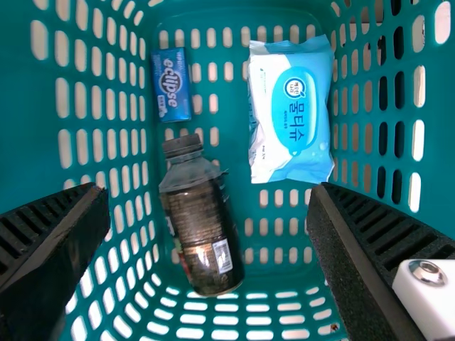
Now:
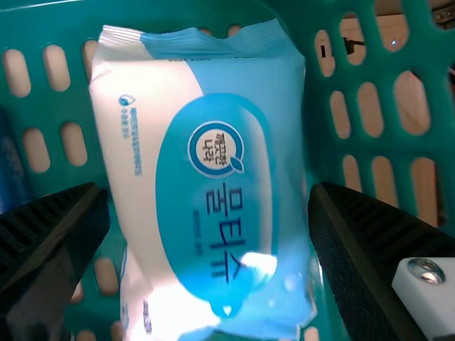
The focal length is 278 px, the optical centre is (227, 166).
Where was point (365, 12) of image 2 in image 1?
[347, 23]
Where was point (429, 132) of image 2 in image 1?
[358, 72]
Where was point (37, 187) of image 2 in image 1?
[193, 89]
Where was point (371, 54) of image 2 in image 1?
[347, 41]
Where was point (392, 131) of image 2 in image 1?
[349, 74]
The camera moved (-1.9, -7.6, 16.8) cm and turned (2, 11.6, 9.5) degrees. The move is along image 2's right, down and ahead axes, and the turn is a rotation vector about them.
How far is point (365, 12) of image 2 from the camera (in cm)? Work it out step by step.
Same point in image 1: (347, 23)
Lens distortion: small
Corrected for the turn = (347, 23) rotated by (-2, -11.6, -9.5) degrees = (262, 30)
Parallax in x = 262 − 365 = -103 px
Pixels from centre = 262 − 227 = 35 px
Depth = (focal length × move right − pixels from centre × move ahead) / parallax = (278 × (-1.9) − 35 × 16.8) / (-103) = (-528.2 − 588) / (-103) = -1116.2 / (-103) = 10.8 cm
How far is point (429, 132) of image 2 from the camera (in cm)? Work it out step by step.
Same point in image 1: (358, 72)
Lens distortion: small
Corrected for the turn = (358, 72) rotated by (-2, -11.6, -9.5) degrees = (279, 74)
Parallax in x = 279 − 429 = -150 px
Pixels from centre = 279 − 227 = 52 px
Depth = (focal length × move right − pixels from centre × move ahead) / parallax = (278 × (-1.9) − 52 × 16.8) / (-150) = (-528.2 − 873.6) / (-150) = -1401.8 / (-150) = 9.3 cm
